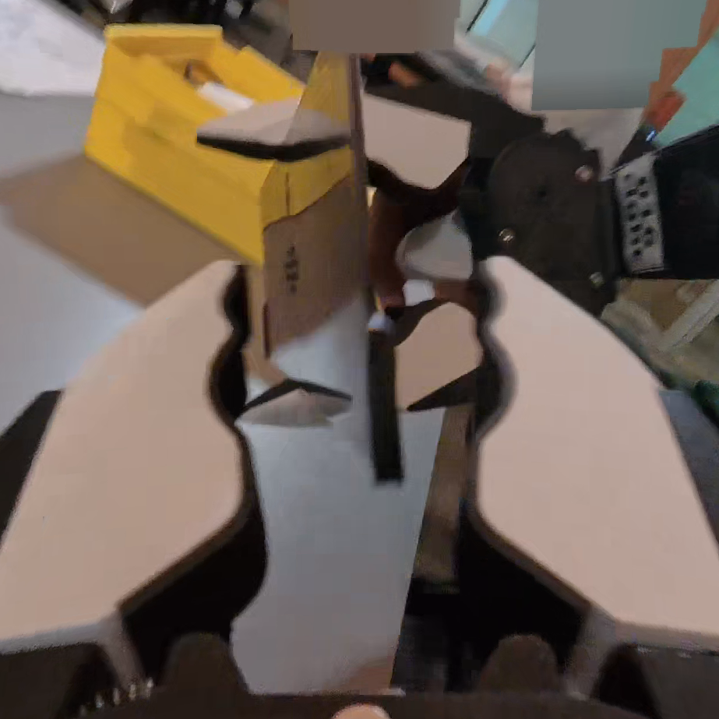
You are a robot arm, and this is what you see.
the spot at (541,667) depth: 0.06 m.
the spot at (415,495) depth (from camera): 0.42 m.
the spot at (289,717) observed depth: 0.05 m.
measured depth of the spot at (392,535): 0.38 m.
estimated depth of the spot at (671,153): 0.19 m.
